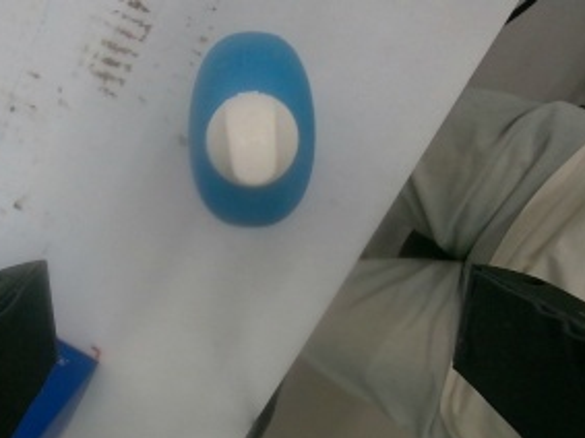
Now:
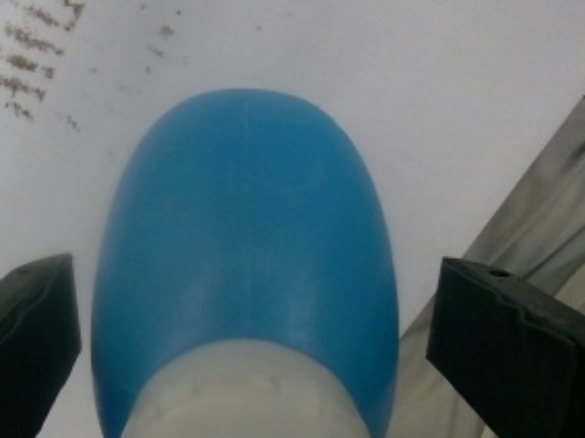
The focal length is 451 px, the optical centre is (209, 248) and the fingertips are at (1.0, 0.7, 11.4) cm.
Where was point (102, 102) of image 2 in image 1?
[162, 85]
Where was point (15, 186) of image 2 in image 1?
[102, 143]
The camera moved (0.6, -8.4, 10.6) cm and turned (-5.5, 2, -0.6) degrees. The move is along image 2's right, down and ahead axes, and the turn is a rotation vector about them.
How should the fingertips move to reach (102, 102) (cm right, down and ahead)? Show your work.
Match in image 1: (162, 85)
Lens distortion: small
With the camera's turn undone = (162, 85) rotated by (5.5, -2, 0.6) degrees = (146, 33)
Parallax in y = 33 - 102 = -69 px
Pixels from centre = 33 - 248 = -215 px
Depth = (focal length · move down - pixels from centre · move ahead) / parallax = (451 · (-8.4) - (-215) · 10.6) / (-69) = (-3788.4 - (-2279)) / (-69) = -1509.4 / (-69) = 21.9 cm
Right of the camera = (x - centre x) · depth / focal length = (102 - 209) · 21.9 / 451 = -5.2 cm
Down from the camera = (y - centre y) · depth / focal length = (102 - 248) · 21.9 / 451 = -7.1 cm
From the fingertips = (right, down, depth) - fingertips = (-5.2, -7.1, 21.9) - (1.0, 0.7, 11.4) = (-6.2, -7.8, 10.5) cm
Would closing now pinch that exact spot? no
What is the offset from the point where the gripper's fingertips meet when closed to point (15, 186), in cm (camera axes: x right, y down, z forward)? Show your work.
Match in image 1: (102, 143)
Lens distortion: small
With the camera's turn undone = (102, 143) rotated by (5.5, -2, 0.6) degrees = (83, 94)
Parallax in y = 94 - 186 = -92 px
Pixels from centre = 94 - 248 = -154 px
Depth = (focal length · move down - pixels from centre · move ahead) / parallax = (451 · (-8.4) - (-154) · 10.6) / (-92) = (-3788.4 - (-1632.4)) / (-92) = -2156 / (-92) = 23.4 cm
Right of the camera = (x - centre x) · depth / focal length = (15 - 209) · 23.4 / 451 = -10.1 cm
Down from the camera = (y - centre y) · depth / focal length = (186 - 248) · 23.4 / 451 = -3.2 cm
From the fingertips = (right, down, depth) - fingertips = (-10.1, -3.2, 23.4) - (1.0, 0.7, 11.4) = (-11.1, -3.9, 12.0) cm
Would closing now pinch that exact spot? no
